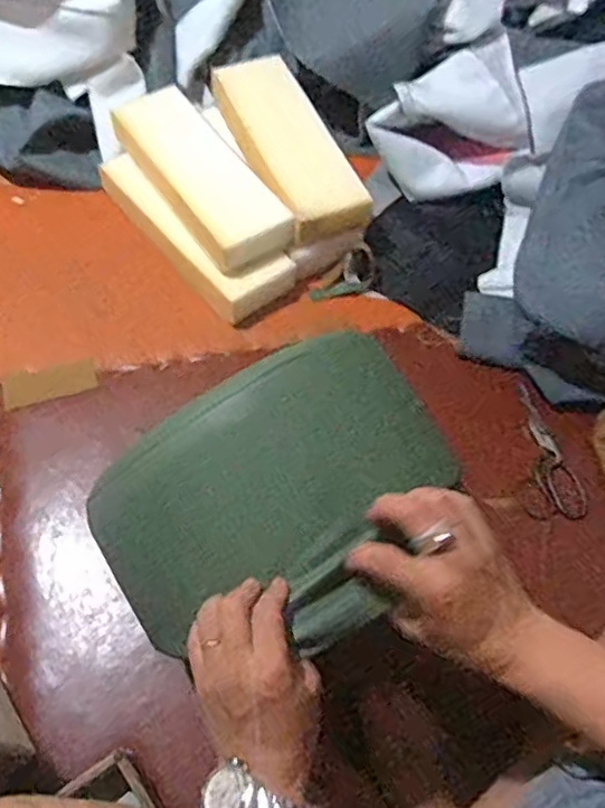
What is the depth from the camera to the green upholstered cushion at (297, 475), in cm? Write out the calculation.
Edge pixels: (129, 605), (435, 420)
Actual size across the view ≈ 34.9 cm
Size in pixels = √((435 - 129)² + (605 - 420)²) = 358 px
Focal length ≈ 680 px
Distance = focal length × actual size / size in pixels = 680 × 34.9 / 358 = 66.3 cm
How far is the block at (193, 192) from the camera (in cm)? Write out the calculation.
Edge pixels: (140, 96), (268, 257)
Actual size across the view ≈ 33.2 cm
Size in pixels = √((268 - 140)² + (257 - 96)²) = 206 px
Distance = focal length × actual size / size in pixels = 680 × 33.2 / 206 = 109.6 cm
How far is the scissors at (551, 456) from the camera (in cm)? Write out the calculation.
Edge pixels: (528, 385), (535, 518)
Actual size across the view ≈ 18.2 cm
Size in pixels = √((535 - 528)² + (518 - 385)²) = 133 px
Distance = focal length × actual size / size in pixels = 680 × 18.2 / 133 = 93.1 cm
